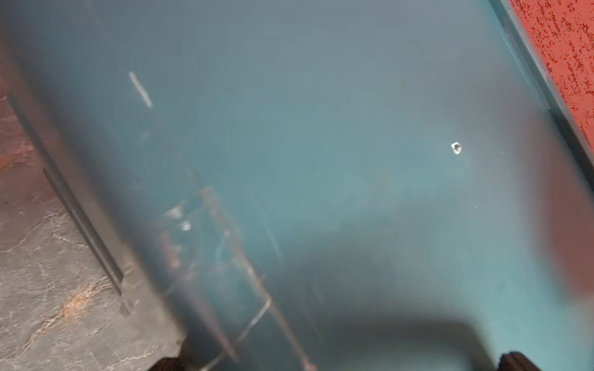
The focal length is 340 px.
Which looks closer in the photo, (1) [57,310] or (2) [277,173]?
(2) [277,173]

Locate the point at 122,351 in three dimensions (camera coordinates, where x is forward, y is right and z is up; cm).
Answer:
(24.3, -11.3, -10.2)

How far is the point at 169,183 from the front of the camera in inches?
2.70

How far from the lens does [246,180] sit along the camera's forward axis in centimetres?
7.8

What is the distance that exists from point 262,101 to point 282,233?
3.2 cm

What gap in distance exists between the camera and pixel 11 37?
68 mm

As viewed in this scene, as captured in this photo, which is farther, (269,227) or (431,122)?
(431,122)

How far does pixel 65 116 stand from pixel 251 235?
0.04 m

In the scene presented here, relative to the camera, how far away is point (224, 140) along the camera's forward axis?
0.257 ft

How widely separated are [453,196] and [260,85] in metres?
0.07

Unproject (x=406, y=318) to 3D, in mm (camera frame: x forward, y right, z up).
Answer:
(90, 30, -34)

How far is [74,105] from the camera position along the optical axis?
67mm

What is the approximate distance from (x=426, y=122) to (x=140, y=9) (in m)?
0.09

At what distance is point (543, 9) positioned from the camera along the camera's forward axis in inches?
23.81

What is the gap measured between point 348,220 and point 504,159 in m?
0.08

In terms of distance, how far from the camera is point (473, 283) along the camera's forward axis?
0.10 meters

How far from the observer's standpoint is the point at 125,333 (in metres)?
0.25

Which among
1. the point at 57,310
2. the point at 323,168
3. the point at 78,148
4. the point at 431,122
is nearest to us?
the point at 78,148

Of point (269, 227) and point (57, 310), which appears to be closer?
point (269, 227)

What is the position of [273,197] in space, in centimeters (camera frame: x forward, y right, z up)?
(8.0, -0.5, -0.3)

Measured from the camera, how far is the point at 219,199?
74 mm

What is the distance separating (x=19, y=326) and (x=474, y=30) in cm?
29.8

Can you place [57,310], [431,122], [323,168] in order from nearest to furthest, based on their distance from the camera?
[323,168] → [431,122] → [57,310]
